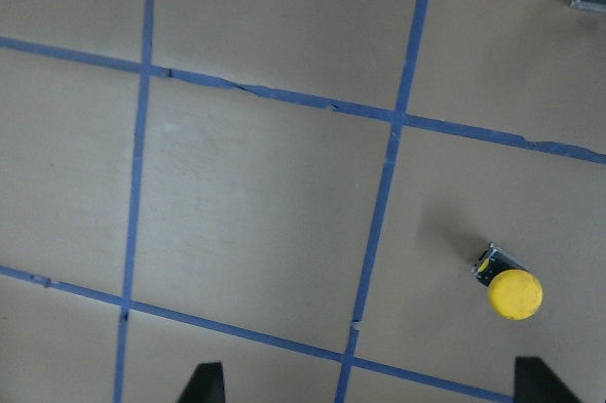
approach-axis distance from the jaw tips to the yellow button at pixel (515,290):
18.5 centimetres
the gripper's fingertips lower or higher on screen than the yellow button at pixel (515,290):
lower
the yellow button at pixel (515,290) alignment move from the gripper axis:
12.1 centimetres right / 2.9 centimetres down
